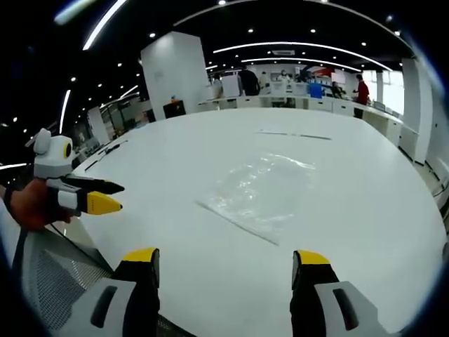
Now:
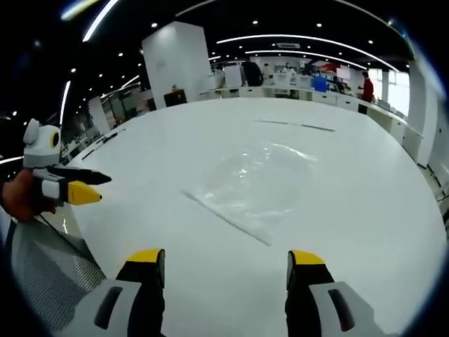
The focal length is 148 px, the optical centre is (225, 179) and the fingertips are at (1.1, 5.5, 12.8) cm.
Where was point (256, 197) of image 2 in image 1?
[262, 204]
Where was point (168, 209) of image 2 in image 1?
[183, 218]
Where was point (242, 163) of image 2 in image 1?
[246, 173]
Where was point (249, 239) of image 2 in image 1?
[259, 242]
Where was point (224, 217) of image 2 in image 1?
[237, 223]
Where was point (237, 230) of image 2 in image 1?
[249, 234]
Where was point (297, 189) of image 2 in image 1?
[298, 196]
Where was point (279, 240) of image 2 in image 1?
[285, 241]
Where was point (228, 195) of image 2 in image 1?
[239, 204]
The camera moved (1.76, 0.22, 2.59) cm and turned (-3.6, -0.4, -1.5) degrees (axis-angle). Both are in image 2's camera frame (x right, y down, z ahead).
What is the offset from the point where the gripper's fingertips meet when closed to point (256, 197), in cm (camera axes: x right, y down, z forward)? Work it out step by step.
In image 1: (262, 204)
Lens distortion: small
Without the rotation = (262, 204) rotated by (3.6, 0.4, 1.5) degrees = (262, 196)
Shift in x = 262 − 256 = 6 px, too small to triangulate
Depth ≈ 21.6 cm
Right of the camera = (x − centre x) × depth / focal length = (256 − 225) × 21.6 / 148 = 4.5 cm
Down from the camera = (y − centre y) × depth / focal length = (197 − 179) × 21.6 / 148 = 2.6 cm
From the fingertips = (right, down, depth) − fingertips = (4.5, 2.6, 21.6) − (1.1, 5.5, 12.8) = (3.4, -2.9, 8.8) cm
If I closed now, would that point be between the fingertips? no
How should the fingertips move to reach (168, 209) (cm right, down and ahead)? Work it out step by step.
In image 1: (183, 218)
Lens distortion: too large to triangulate
Depth ≈ 21.9 cm
Right of the camera ≈ -9.1 cm
Down from the camera ≈ 4.8 cm
From the fingertips = (right, down, depth) − fingertips = (-9.1, 4.8, 21.9) − (1.1, 5.5, 12.8) = (-10.2, -0.7, 9.1) cm
If I closed now, would that point be between the fingertips? no
